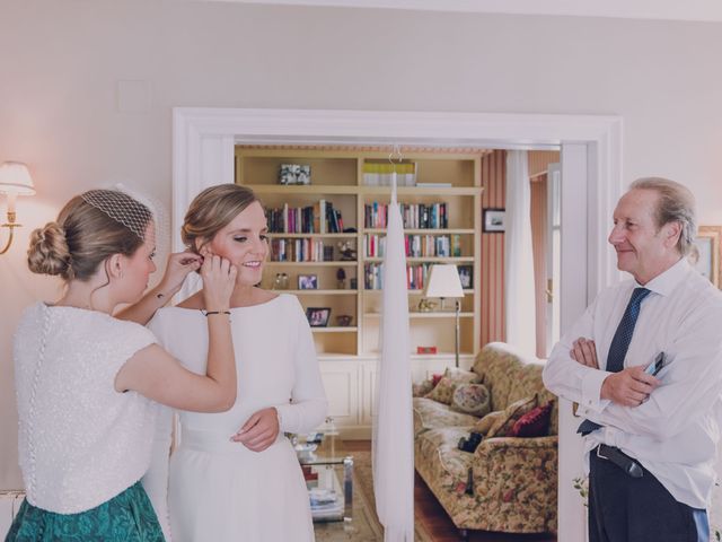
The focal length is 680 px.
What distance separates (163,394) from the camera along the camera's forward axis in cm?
143

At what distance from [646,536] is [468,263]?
4637mm

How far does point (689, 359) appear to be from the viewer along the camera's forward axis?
75.6 inches

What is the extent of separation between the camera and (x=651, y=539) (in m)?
1.98

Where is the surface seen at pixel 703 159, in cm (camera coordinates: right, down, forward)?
(147, -48, 295)

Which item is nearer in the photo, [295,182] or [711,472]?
[711,472]

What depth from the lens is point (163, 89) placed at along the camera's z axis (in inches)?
105

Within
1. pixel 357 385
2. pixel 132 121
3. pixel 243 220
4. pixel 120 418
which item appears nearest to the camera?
pixel 120 418

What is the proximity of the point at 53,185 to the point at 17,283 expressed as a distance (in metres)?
0.40

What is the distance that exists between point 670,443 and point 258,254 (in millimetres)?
1292

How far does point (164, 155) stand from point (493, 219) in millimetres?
4337

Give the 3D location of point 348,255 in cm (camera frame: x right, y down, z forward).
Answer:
(-12, -14, 641)

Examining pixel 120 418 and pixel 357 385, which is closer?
pixel 120 418

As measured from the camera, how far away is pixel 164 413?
1.69m

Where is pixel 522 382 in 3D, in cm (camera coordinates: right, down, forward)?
(109, 75, 461)

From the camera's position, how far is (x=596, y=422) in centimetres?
215

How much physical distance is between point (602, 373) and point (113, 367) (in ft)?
4.70

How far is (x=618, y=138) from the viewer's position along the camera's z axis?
286 centimetres

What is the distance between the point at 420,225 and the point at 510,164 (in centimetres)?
100

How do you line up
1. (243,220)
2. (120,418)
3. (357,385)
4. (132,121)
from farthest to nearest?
(357,385) → (132,121) → (243,220) → (120,418)

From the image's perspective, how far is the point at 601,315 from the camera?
7.65 feet

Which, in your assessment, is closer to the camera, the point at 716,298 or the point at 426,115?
the point at 716,298

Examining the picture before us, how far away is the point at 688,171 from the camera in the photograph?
294 cm
